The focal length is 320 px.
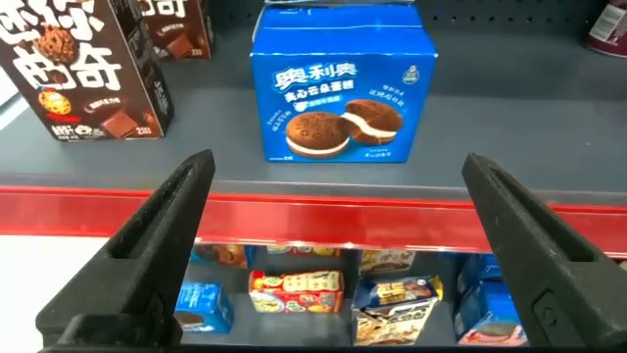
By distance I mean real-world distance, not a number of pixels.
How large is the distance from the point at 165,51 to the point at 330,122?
0.249 m

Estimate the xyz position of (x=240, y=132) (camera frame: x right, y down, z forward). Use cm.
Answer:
(-6.3, -4.1, 27.5)

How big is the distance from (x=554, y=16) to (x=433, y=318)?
490mm

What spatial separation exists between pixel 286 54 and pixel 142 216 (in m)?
0.135

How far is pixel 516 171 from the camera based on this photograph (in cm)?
24.5

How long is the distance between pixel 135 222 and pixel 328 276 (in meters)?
0.469

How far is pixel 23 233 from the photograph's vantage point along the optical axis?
0.246 meters

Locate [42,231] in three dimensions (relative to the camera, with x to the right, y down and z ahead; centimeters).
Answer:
(-21.0, 3.9, 24.5)

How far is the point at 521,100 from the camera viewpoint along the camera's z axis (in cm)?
30.8

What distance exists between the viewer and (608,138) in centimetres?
27.1

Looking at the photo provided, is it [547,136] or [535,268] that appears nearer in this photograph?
[535,268]

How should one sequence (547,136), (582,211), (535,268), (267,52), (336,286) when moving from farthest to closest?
(336,286)
(547,136)
(582,211)
(267,52)
(535,268)

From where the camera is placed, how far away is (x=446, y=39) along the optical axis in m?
0.393

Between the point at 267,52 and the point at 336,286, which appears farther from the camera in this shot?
the point at 336,286

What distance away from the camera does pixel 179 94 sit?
0.316 metres

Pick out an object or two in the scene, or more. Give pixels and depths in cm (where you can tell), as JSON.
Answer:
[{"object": "blue biscuit box", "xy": [342, 83], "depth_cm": 20.4}, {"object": "brown box", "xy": [79, 68], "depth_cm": 22.3}, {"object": "shelf", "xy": [217, 147]}]

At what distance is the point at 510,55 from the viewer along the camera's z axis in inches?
14.50

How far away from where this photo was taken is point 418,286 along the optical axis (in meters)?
0.452
